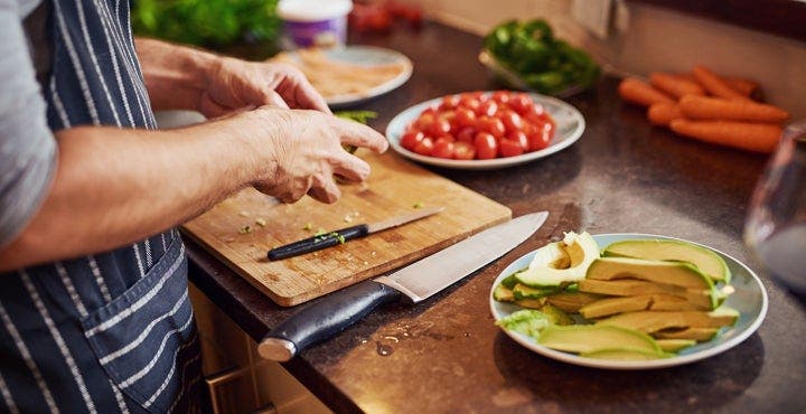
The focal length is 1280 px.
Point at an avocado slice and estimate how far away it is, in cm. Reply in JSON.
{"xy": [672, 319], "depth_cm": 97.5}
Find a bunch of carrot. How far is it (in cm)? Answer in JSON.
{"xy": [709, 109], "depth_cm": 137.8}
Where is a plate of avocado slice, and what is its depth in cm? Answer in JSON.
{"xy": [628, 301], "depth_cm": 99.3}
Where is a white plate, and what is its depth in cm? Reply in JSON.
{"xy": [722, 342], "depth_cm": 97.0}
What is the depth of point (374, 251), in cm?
117.0
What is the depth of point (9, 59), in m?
0.85
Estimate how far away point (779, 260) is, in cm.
92.3
